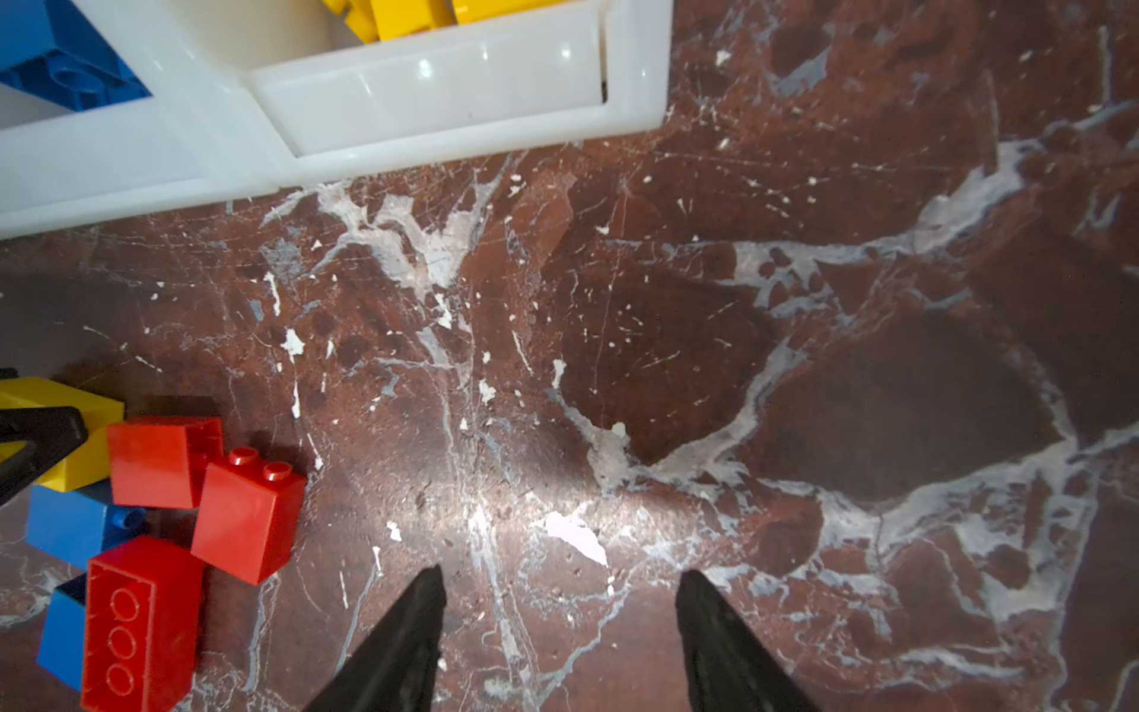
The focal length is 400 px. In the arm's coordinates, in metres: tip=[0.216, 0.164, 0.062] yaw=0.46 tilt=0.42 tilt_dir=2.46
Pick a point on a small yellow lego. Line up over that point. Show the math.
Small yellow lego: at (85, 466)
Where the gripper would land: (579, 489)
Gap right in the picture ≈ -0.206 m
Gap up in the picture ≈ 0.003 m
Picture right, in the arm's axes = (cos(yaw), sin(yaw)) = (cos(0.46), sin(0.46)) = (0.896, 0.444)
Picture up, in the arm's axes = (-sin(yaw), cos(yaw)) = (-0.444, 0.896)
Move = gap right × picture right + gap up × picture up = -0.206 × (0.896, 0.444) + 0.003 × (-0.444, 0.896) = (-0.186, -0.089) m
Goal = tip + move = (0.216, 0.164) + (-0.186, -0.089) = (0.030, 0.075) m
Length of the move = √((-0.186)² + (-0.089)²) = 0.206 m
Lined up before moving (within 0.02 m)? 0.206 ≥ 0.02, so no
